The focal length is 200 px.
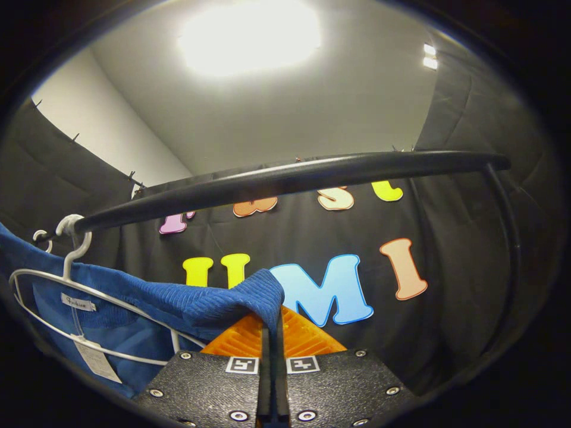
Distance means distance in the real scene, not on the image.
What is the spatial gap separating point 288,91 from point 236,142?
1.04 m

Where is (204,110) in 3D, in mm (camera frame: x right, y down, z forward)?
(-899, -1371, 1749)

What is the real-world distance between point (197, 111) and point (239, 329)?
2.39 metres

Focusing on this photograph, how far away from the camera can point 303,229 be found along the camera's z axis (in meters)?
0.81

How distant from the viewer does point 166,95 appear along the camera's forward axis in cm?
140.7

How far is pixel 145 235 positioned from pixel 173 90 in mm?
1825

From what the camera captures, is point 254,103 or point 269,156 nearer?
point 254,103

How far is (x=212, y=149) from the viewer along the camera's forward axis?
236.2 cm

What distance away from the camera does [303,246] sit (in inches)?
29.82

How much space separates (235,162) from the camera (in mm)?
2676

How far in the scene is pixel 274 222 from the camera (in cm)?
85.4

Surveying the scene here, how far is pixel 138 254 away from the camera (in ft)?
2.47

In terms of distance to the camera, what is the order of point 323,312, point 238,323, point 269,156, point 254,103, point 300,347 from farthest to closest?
1. point 269,156
2. point 254,103
3. point 323,312
4. point 238,323
5. point 300,347

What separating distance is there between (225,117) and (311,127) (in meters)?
1.08

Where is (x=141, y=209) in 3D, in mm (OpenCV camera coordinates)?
(-106, -5, 112)

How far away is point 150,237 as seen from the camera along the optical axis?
2.663 feet

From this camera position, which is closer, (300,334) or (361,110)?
(300,334)

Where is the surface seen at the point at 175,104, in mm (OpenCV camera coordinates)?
(-1229, -1443, 1567)

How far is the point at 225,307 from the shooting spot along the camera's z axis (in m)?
0.11

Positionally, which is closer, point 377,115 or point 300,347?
point 300,347

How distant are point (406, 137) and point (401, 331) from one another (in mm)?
2869

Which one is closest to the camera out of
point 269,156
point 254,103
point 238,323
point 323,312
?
point 238,323

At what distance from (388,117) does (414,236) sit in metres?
2.14
